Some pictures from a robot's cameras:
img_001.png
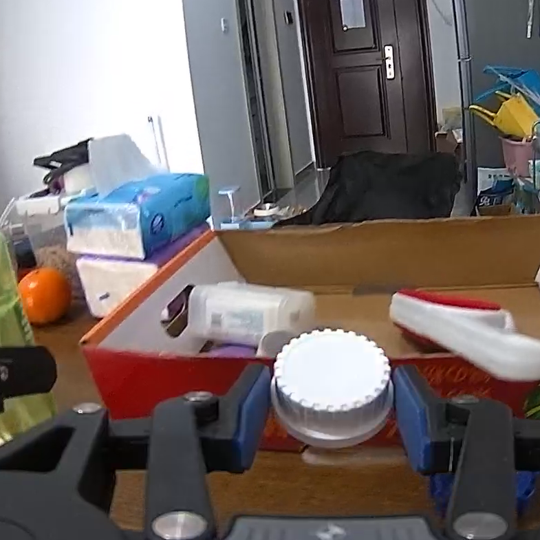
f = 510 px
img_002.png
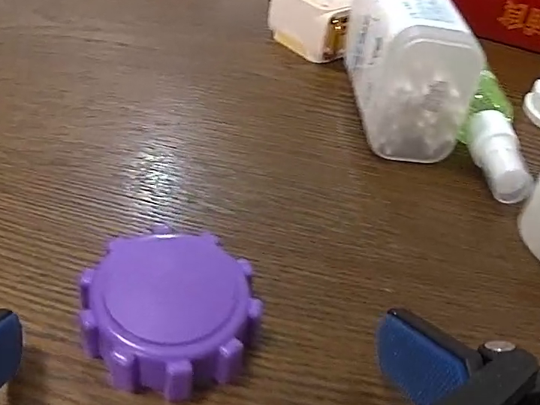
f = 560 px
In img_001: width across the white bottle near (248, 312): 0.044 metres
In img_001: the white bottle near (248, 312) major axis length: 0.097 metres
